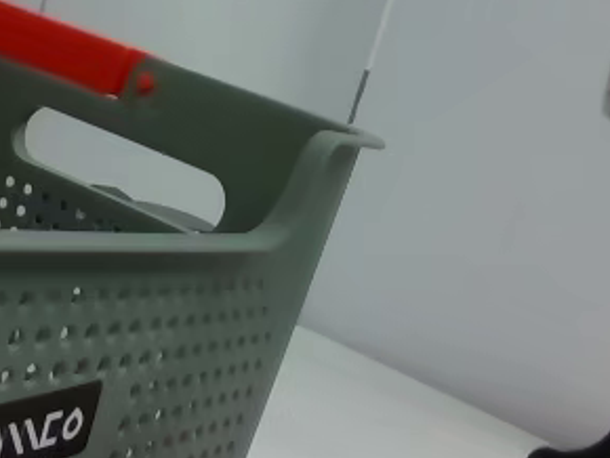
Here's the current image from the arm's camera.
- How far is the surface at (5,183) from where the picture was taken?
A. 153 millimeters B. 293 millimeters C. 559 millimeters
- C
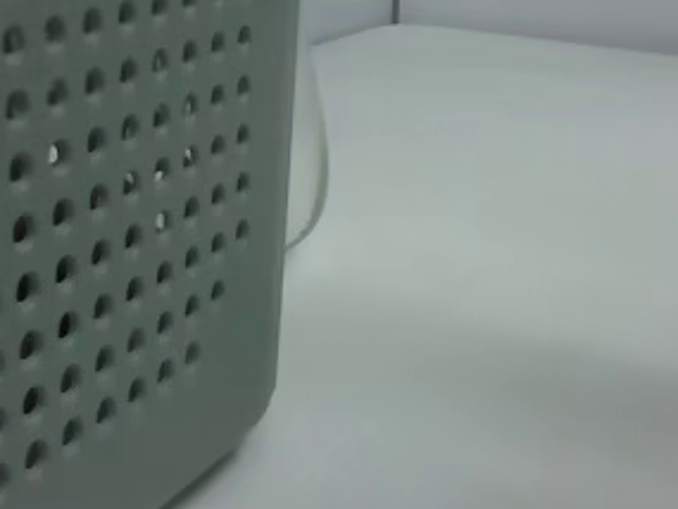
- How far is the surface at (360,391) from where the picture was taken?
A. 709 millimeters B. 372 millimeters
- B
